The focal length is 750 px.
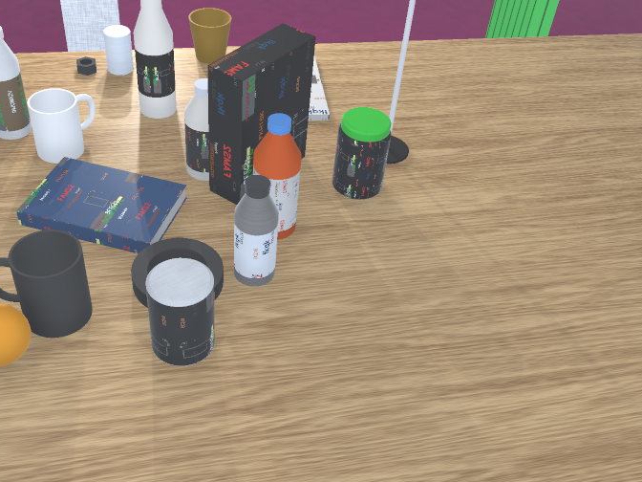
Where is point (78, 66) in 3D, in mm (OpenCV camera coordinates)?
(-423, -305, 1300)

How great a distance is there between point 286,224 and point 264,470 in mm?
361

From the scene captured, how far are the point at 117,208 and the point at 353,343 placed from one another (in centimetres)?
37.8

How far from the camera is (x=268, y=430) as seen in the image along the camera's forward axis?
811 mm

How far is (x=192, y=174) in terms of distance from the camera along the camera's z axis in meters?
1.121

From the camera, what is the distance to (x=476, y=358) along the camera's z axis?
91.3 centimetres

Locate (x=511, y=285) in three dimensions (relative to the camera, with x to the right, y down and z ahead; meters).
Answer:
(0.258, 0.060, 1.013)

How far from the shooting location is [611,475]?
2.654 ft

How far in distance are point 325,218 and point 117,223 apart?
0.291 m

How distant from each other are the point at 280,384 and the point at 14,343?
0.296 meters

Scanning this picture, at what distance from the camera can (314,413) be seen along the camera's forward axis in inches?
32.79

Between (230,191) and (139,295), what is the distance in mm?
227

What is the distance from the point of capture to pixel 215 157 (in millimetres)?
1054

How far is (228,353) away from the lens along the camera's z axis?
0.884m

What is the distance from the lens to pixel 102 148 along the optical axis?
1157mm

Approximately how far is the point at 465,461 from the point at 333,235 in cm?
37.6

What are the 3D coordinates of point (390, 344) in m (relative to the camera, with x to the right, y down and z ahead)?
(0.085, 0.127, 0.917)

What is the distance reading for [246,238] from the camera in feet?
3.001
